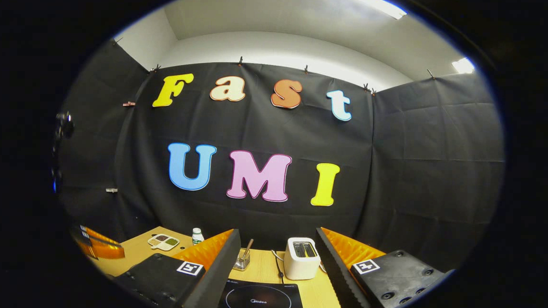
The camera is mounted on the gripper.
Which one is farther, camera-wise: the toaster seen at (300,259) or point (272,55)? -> point (272,55)
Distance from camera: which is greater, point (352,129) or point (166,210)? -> point (352,129)
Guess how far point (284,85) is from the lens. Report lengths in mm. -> 1022
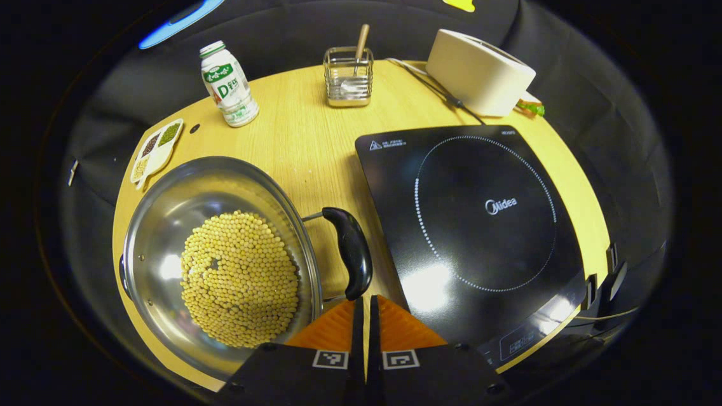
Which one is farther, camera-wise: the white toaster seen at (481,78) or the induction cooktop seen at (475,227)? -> white toaster
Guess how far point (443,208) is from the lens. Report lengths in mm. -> 175
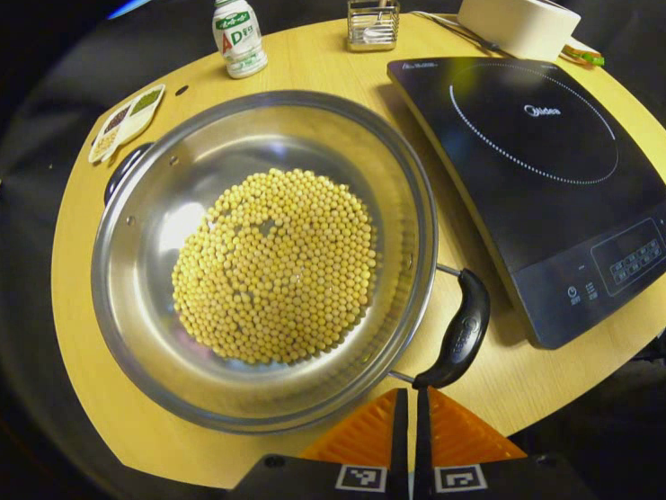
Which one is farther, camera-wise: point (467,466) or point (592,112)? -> point (592,112)
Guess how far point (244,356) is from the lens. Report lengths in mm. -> 210
